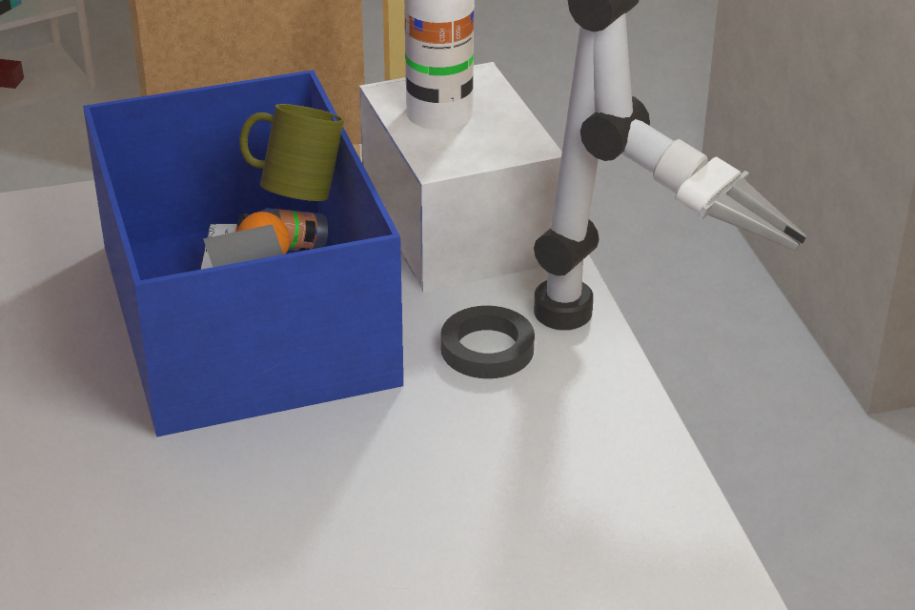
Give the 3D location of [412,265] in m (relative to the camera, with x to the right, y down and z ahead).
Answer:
(-0.060, -0.052, 2.220)

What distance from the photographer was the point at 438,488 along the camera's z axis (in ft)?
6.21

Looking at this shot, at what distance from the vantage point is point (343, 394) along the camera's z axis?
2010mm

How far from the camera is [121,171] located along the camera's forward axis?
2193 millimetres

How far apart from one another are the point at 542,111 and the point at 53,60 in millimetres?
1221

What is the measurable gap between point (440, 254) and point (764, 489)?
3.503 feet

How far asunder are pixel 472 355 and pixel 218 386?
311 millimetres

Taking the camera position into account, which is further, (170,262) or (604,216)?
(604,216)

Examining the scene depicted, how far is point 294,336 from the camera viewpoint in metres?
1.94

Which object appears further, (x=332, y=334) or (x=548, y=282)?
(x=548, y=282)

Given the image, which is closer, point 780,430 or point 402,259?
point 402,259

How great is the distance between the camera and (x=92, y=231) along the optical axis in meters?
2.29

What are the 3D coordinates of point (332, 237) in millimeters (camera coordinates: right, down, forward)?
(-168, -90, 2261)

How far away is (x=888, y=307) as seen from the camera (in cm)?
297.8

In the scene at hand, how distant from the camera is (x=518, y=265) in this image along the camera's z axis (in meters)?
2.21

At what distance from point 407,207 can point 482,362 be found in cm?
37.5

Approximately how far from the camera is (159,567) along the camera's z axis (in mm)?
1794
